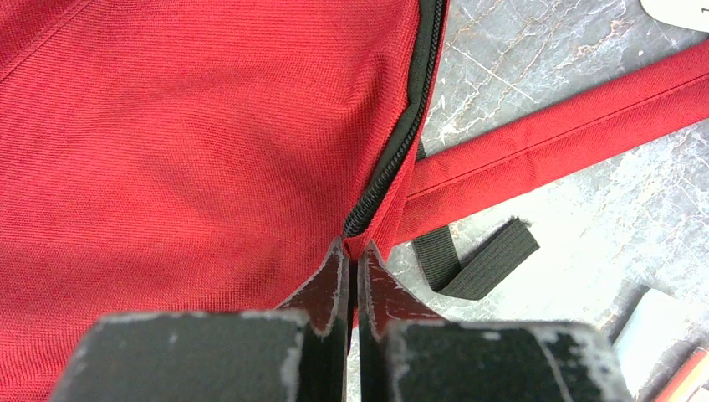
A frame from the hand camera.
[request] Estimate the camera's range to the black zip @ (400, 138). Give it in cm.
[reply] 12.2
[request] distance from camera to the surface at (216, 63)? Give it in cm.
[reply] 17.0
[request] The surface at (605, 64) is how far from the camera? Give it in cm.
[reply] 21.9
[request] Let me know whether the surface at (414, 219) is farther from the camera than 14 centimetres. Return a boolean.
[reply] True
